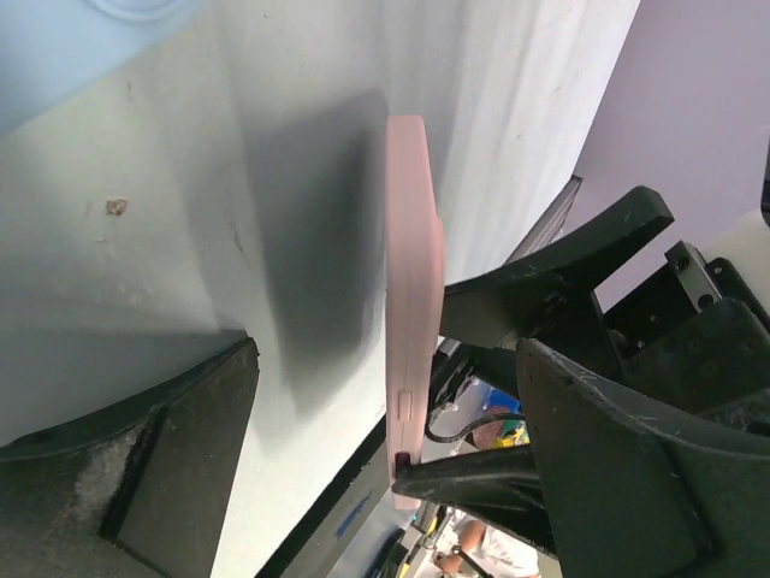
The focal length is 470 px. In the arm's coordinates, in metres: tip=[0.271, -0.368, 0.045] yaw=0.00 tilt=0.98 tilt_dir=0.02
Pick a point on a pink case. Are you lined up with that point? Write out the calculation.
Pink case: pixel (413, 225)
Where the gripper would land if lowered vertically: (297, 299)
Offset right in the picture ≈ 0.001 m
Offset up in the picture ≈ 0.055 m
Picture right, in the arm's axes = (cos(yaw), sin(yaw)) = (cos(0.00), sin(0.00)) = (1.000, 0.000)
Picture up, in the arm's axes = (-sin(yaw), cos(yaw)) = (0.000, 1.000)
Move = offset right * picture right + offset up * picture up = 0.001 * (1.000, 0.000) + 0.055 * (0.000, 1.000) = (0.001, 0.055) m
Target = tip + move = (0.271, -0.368) + (0.001, 0.055) = (0.272, -0.313) m
Length of the move = sqrt(0.001^2 + 0.055^2) = 0.055 m
Lined up (within 0.02 m)? 0.055 >= 0.02, so no
